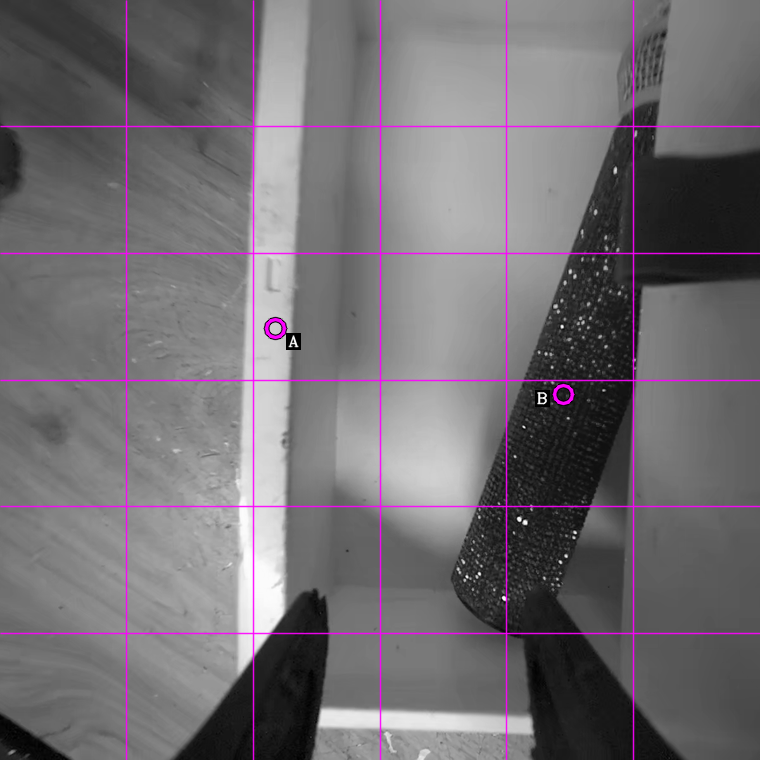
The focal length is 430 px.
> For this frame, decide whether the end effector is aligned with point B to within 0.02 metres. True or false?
false
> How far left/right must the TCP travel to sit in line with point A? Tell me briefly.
About 0.044 metres to the left, I think.
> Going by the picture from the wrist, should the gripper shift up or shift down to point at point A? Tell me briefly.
Up, in its own frame.
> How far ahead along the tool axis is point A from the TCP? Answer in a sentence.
It's 0.052 metres.
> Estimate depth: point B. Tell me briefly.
0.155 metres from the camera.
